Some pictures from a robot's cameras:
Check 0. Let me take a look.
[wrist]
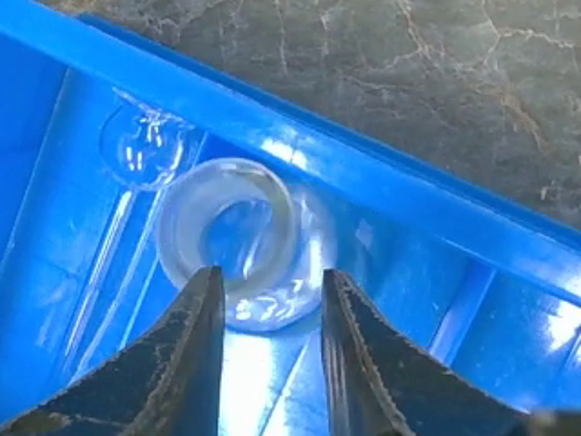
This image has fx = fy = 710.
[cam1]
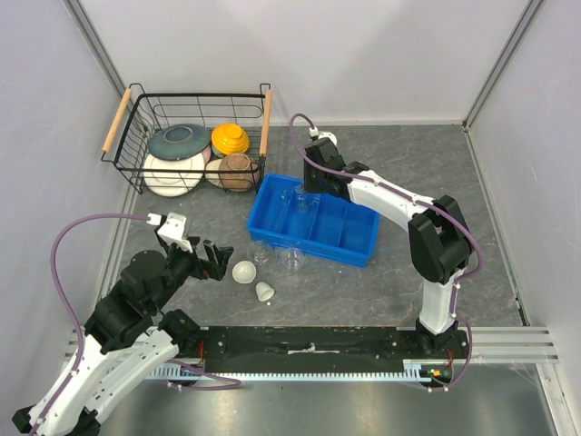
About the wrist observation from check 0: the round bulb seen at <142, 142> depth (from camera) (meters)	0.255
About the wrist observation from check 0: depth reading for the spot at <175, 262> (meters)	0.211
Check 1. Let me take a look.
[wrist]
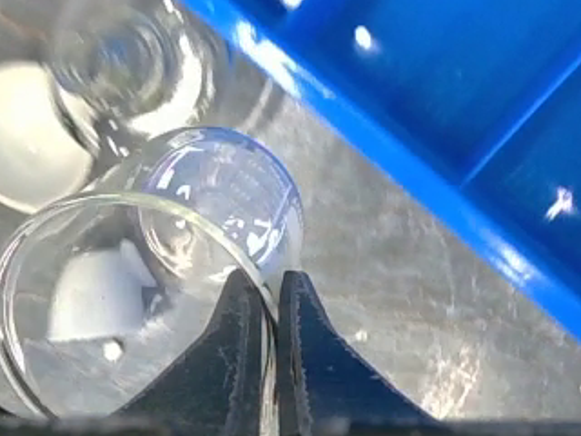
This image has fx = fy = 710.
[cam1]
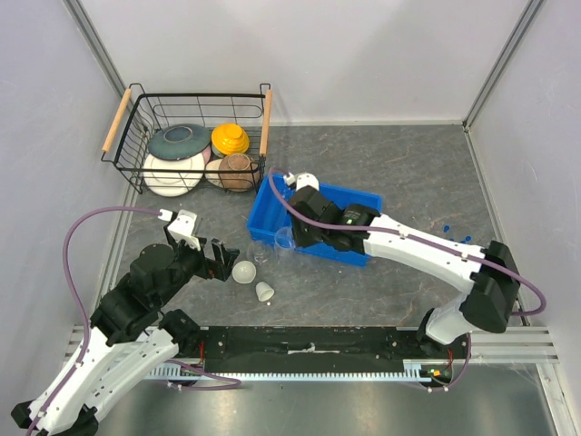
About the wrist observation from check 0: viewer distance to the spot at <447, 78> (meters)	0.233
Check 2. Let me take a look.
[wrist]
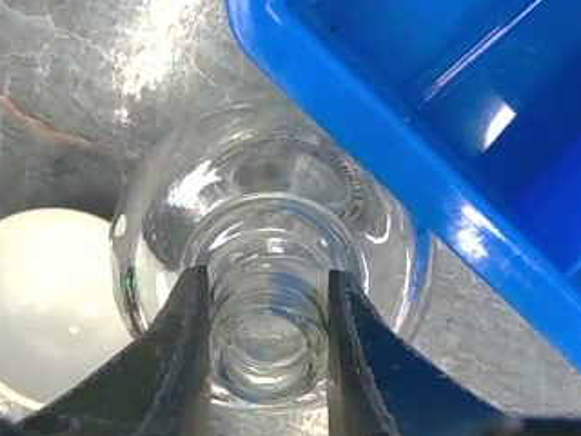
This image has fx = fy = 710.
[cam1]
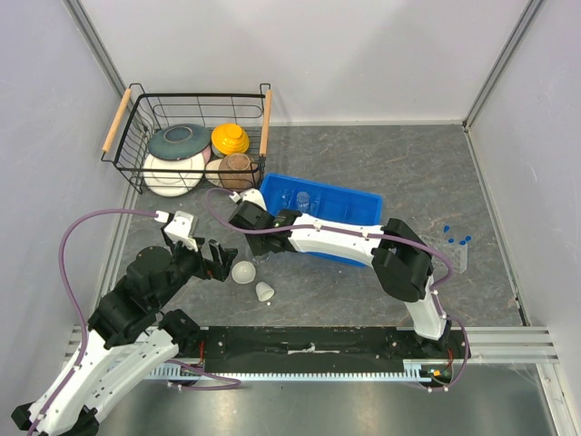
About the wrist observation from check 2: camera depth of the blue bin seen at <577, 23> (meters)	0.191
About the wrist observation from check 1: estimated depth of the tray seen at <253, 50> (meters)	0.221
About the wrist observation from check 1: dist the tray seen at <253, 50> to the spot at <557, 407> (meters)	0.202
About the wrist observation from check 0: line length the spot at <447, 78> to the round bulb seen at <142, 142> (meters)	0.109
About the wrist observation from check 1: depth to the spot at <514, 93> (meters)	0.283
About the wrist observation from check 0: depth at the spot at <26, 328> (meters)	0.281
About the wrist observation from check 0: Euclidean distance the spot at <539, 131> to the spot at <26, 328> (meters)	0.205
